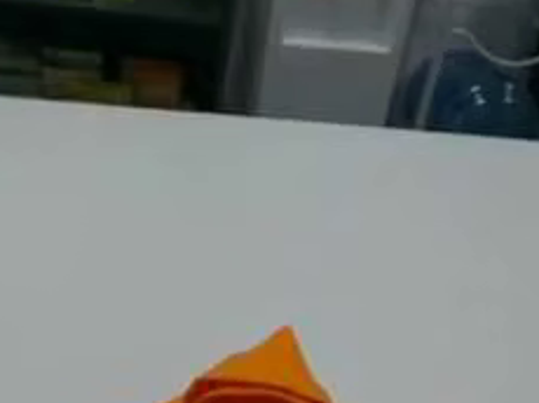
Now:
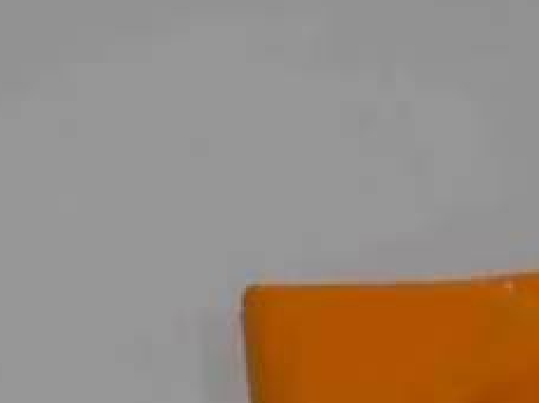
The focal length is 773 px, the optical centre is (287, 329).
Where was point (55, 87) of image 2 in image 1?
out of view
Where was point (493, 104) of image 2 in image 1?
[236, 307]
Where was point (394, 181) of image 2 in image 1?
[106, 370]
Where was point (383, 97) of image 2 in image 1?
[134, 297]
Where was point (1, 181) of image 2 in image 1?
out of view
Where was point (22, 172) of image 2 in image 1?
out of view
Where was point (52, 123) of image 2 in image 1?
out of view
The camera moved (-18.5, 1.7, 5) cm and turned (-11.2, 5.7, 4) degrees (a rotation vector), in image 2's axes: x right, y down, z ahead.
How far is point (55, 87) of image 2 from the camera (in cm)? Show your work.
Same point in image 1: out of view, so can't triangulate
Estimated depth ≈ 33.9 cm
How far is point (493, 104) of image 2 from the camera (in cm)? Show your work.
Same point in image 1: (236, 307)
Lens distortion: small
With the camera's turn undone = (236, 307) rotated by (11.2, -5.7, -4) degrees = (149, 158)
Parallax in x = 149 − 493 = -344 px
Pixels from centre = 149 − 287 = -138 px
Depth = (focal length × move right − pixels from centre × move ahead) / parallax = (773 × (-18.5) − (-138) × 5) / (-344) = (-14300.5 − (-690)) / (-344) = -13610.5 / (-344) = 39.6 cm
